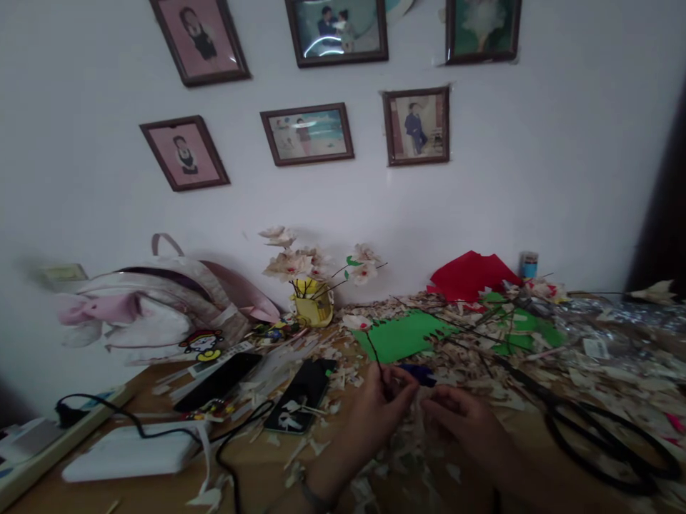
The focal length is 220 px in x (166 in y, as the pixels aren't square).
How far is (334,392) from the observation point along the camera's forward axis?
403 mm

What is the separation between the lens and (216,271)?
0.728 metres

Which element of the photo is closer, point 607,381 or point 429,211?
point 607,381

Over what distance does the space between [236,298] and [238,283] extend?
0.195ft

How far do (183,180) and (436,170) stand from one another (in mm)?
663

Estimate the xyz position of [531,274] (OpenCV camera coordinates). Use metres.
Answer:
(0.544, 0.070, 0.581)

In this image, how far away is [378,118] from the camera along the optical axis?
52.0 cm

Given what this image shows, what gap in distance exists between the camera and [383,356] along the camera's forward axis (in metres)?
0.460

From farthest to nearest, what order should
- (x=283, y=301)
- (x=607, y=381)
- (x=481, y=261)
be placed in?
(x=283, y=301) → (x=481, y=261) → (x=607, y=381)

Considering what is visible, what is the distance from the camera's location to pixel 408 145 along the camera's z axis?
527 millimetres

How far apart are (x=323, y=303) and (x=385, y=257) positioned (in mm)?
245

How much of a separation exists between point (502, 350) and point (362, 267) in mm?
374

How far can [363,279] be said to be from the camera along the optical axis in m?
0.544

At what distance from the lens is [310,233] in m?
0.664

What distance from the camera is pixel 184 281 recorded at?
60.0 centimetres

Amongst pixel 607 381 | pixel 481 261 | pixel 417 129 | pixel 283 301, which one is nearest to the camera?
pixel 607 381

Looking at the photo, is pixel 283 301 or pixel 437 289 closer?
pixel 437 289

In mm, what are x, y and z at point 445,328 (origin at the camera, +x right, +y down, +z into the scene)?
(244, 225, 504)

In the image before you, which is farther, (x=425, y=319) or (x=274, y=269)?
(x=425, y=319)

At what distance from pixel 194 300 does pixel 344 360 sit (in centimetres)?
37.0

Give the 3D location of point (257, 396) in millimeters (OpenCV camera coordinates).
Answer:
(-150, 333, 428)

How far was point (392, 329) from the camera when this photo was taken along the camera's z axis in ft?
1.737

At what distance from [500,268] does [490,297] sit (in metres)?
0.127
